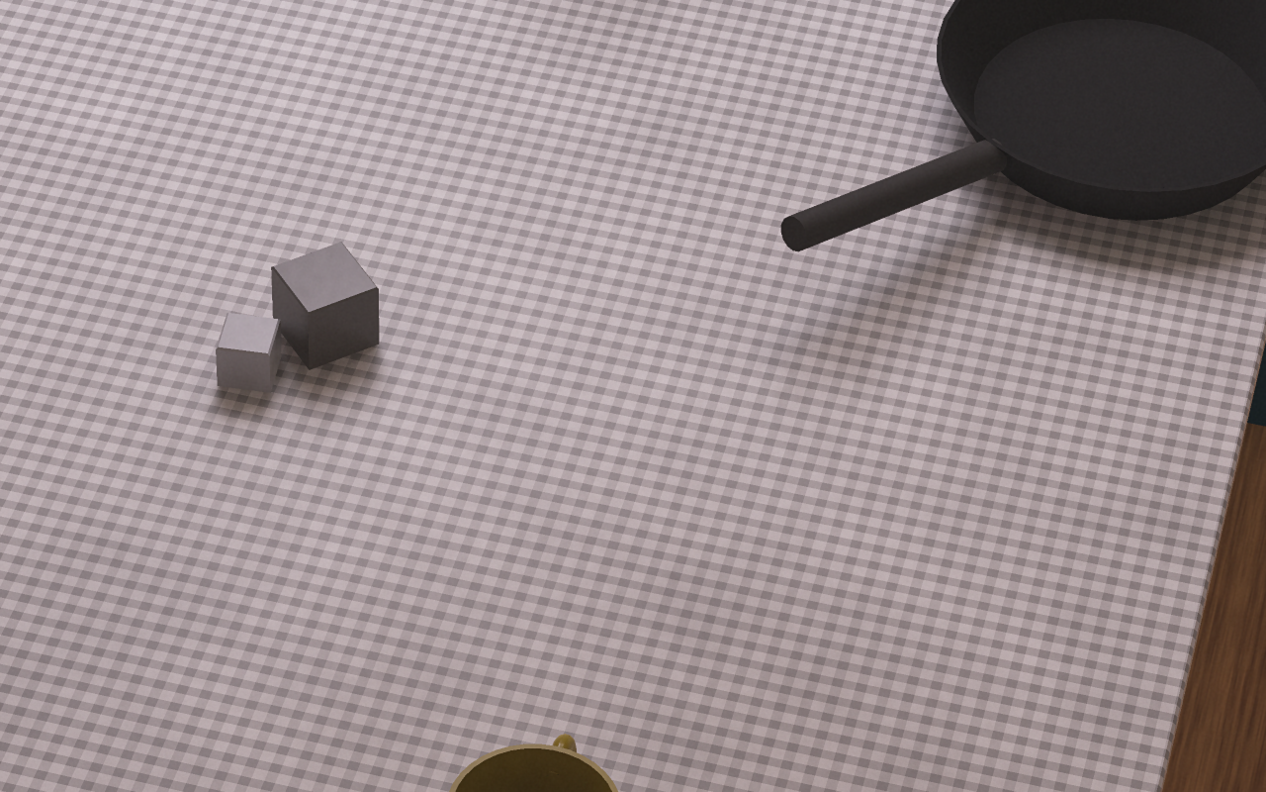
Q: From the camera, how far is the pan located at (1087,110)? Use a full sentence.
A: The pan located at (1087,110) sits 279 cm from the camera.
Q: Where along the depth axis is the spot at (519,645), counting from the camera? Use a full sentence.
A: The estimated depth of the spot at (519,645) from the camera is 245 cm.
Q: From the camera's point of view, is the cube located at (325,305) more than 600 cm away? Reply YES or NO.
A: NO.
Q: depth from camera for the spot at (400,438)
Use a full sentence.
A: The range from the camera to the spot at (400,438) is 256 cm.
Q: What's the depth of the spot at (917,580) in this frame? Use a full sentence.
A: From the lens, the spot at (917,580) is about 250 cm away.
